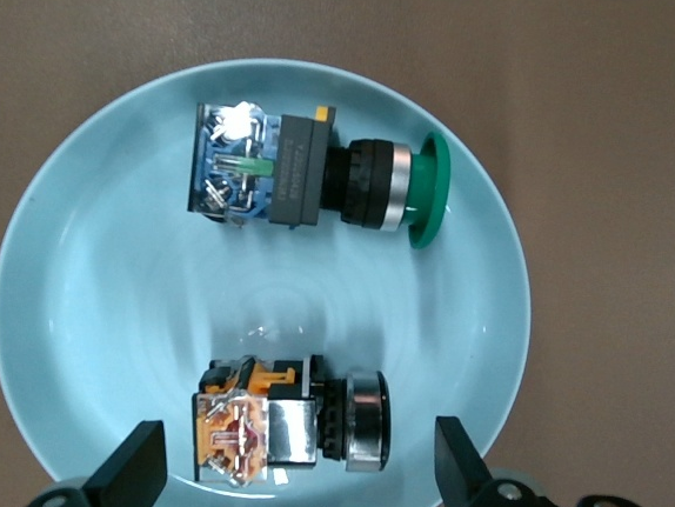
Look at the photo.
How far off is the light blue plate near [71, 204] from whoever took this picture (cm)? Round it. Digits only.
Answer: 15
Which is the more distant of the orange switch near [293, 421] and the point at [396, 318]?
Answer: point at [396, 318]
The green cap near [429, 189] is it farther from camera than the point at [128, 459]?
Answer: yes
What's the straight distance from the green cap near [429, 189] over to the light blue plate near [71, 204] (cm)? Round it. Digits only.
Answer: 12
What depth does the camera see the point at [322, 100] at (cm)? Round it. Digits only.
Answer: 15
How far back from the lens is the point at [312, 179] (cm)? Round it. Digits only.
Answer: 14
